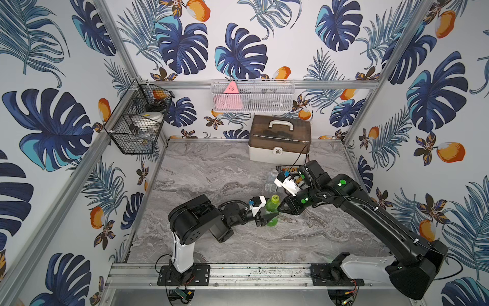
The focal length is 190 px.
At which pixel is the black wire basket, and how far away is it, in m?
(135, 126), 0.841 m
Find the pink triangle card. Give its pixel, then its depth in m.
(231, 99), 0.920 m
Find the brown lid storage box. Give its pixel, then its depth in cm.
(272, 139), 96.8 cm
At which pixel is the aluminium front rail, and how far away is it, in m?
(261, 275), 0.772 m
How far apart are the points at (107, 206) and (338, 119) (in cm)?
125.7
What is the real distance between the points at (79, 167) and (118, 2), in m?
0.622
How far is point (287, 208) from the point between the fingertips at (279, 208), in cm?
3.0
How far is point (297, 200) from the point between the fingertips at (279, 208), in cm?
11.0
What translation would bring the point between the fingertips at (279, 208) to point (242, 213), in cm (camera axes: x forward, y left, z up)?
5.0, 13.8, -3.0
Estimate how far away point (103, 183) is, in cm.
74.1
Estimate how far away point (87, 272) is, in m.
0.656
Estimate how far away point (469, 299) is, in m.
0.562
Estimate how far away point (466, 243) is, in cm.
57.0
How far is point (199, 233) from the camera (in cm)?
51.2
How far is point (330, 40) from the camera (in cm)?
81.5
